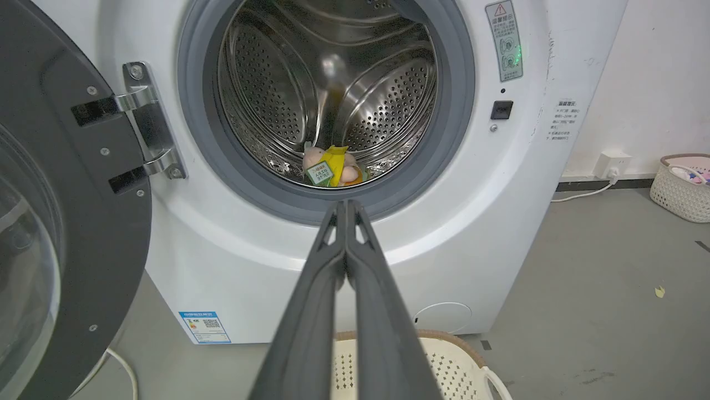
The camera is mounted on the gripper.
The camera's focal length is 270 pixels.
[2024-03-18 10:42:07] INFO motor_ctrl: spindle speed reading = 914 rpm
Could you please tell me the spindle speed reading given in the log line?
914 rpm
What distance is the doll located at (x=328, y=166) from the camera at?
51.5 centimeters
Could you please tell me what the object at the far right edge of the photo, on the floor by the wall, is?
A pale basket
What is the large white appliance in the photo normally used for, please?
Washing clothes
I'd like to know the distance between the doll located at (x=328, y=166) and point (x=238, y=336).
37.8 centimeters
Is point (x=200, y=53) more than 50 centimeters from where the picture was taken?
No
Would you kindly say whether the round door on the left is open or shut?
The round door is open.
